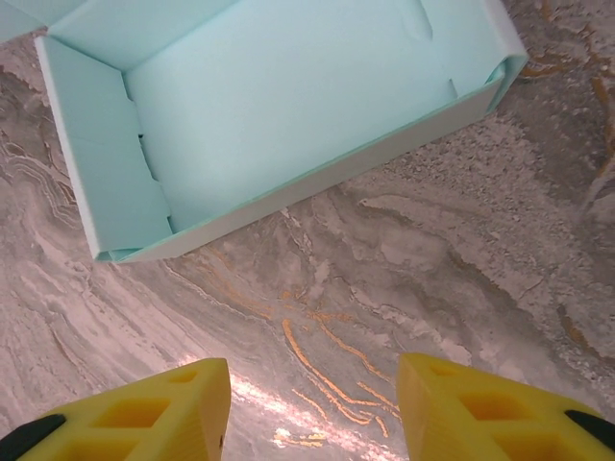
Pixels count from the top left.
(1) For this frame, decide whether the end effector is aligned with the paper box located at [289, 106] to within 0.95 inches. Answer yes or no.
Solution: No.
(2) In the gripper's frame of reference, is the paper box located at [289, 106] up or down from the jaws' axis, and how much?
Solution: 2.0 inches up.
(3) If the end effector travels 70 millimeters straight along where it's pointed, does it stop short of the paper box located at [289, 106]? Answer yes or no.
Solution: Yes.
